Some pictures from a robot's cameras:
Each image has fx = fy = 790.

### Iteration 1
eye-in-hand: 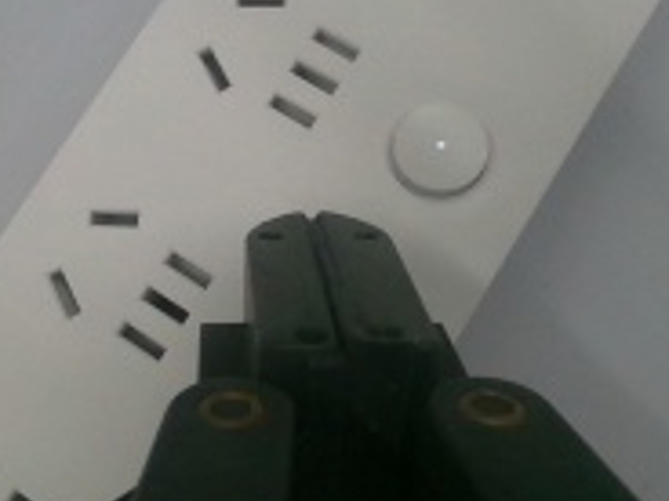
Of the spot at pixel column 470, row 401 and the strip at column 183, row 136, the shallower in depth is the spot at pixel column 470, row 401.
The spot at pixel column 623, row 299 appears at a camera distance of 15.0 centimeters.

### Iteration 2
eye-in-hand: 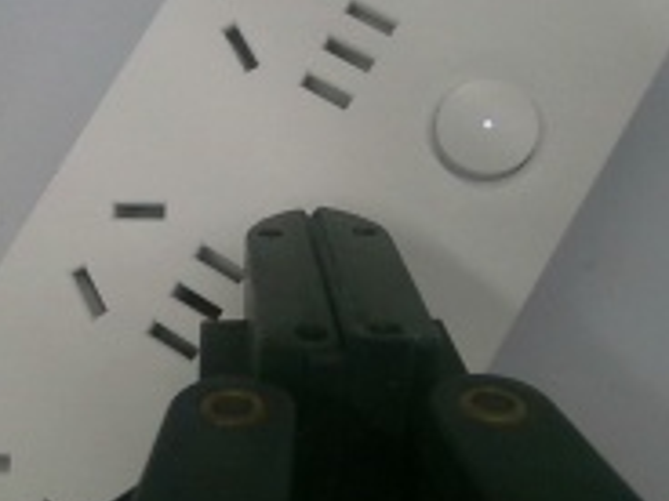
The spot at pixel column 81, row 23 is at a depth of 14.7 centimeters.

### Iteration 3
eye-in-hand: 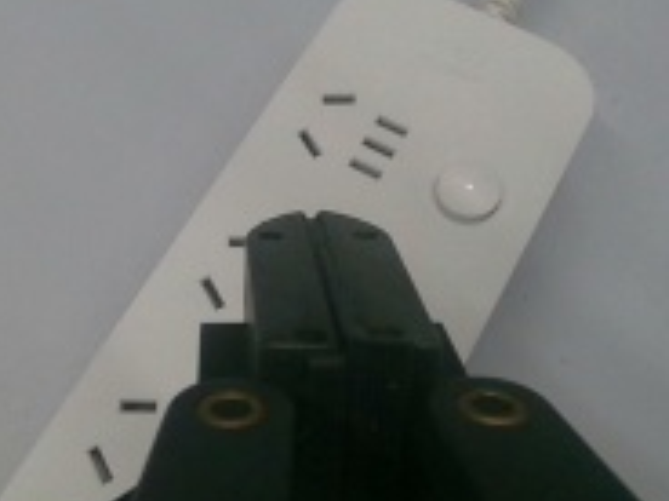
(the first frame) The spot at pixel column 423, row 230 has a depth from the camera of 12.0 centimeters.
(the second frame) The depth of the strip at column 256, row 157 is 11.3 centimeters.
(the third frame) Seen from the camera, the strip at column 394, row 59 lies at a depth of 19.2 centimeters.
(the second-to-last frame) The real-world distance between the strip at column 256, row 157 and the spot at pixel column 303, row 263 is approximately 3.3 centimeters.
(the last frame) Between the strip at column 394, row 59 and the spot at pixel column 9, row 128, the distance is 10.9 centimeters.
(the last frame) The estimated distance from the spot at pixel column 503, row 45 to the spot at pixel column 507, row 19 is 1.8 centimeters.
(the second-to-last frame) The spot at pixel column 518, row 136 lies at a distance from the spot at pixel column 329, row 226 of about 3.2 centimeters.
